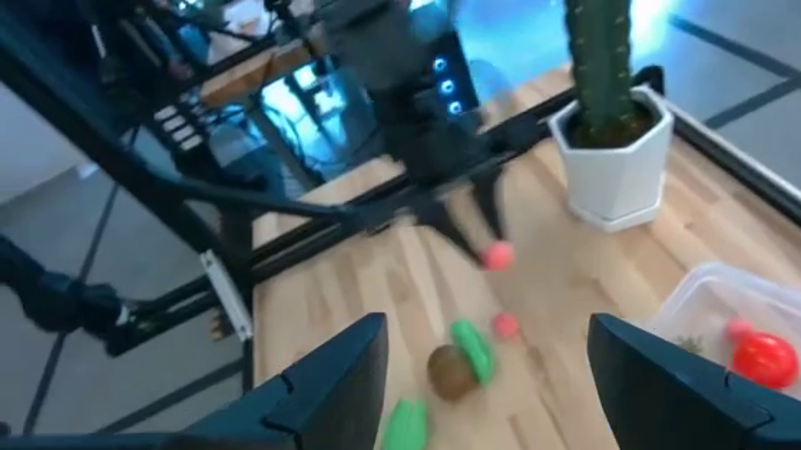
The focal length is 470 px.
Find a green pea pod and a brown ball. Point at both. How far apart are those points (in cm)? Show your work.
Green pea pod: at (469, 340), depth ≈ 56.5 cm
Brown ball: at (450, 371), depth ≈ 52.9 cm
Gap across the image ≈ 3.6 cm
Depth gap = 56.5 − 52.9 = 3.6 cm
Distance = √(gap across the image² + depth gap²) = √(3.6² + 3.6²) = 5.1 cm
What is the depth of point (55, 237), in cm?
329.9
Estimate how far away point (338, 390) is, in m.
0.07
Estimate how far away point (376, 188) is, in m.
0.85
